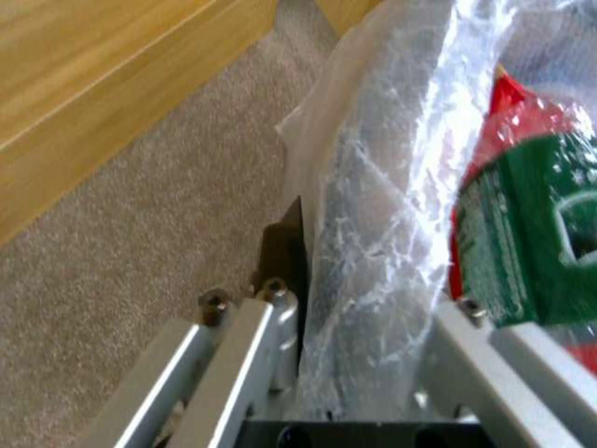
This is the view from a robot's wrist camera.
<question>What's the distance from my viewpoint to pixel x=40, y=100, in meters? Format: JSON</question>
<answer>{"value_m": 0.232}</answer>
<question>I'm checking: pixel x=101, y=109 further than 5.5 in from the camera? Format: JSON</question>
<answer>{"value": true}</answer>
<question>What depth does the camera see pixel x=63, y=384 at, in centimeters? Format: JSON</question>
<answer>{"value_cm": 26.5}</answer>
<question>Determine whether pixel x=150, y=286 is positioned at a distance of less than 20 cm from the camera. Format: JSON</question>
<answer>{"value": false}</answer>
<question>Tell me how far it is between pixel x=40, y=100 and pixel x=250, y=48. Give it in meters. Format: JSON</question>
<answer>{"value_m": 0.239}</answer>
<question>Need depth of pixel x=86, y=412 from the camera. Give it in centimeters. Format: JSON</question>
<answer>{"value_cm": 26.6}</answer>
